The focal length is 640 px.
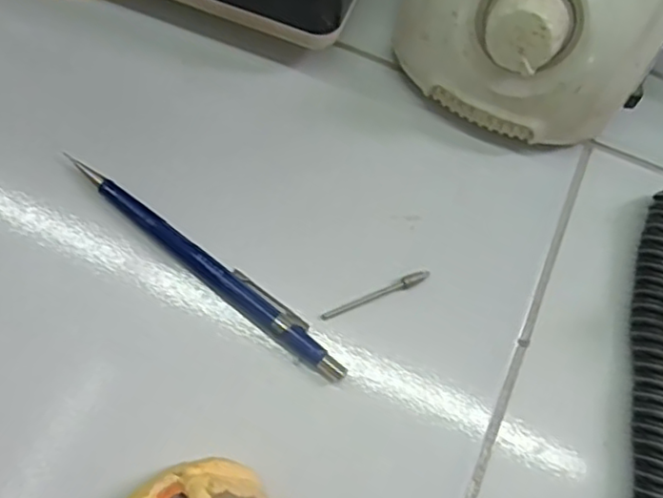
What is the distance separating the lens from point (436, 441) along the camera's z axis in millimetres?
234

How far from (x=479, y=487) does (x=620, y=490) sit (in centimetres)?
5.0

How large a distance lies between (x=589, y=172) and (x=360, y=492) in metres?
0.164

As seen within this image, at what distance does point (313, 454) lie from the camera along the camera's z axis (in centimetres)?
23.1

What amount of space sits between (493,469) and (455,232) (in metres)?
0.092

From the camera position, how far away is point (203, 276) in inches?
9.62

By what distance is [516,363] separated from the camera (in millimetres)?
246

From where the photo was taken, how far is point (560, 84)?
0.790 ft

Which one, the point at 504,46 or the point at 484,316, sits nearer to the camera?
the point at 504,46

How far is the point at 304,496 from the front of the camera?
0.745 feet

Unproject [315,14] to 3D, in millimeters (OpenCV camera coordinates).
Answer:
(-6, -92, 250)

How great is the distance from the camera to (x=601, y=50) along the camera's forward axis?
0.232m

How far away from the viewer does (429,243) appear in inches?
10.21

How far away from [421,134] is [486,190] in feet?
0.120

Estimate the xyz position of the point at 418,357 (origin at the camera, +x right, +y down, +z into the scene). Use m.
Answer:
(0.034, 0.042, 0.245)

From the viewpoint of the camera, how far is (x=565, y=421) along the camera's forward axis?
23.8cm

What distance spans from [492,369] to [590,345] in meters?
0.040

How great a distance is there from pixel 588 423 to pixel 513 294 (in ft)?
0.180

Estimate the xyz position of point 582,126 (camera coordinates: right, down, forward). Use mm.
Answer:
(102, -50, 258)

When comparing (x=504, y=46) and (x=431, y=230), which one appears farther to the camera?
(x=431, y=230)

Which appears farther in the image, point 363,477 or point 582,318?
point 582,318
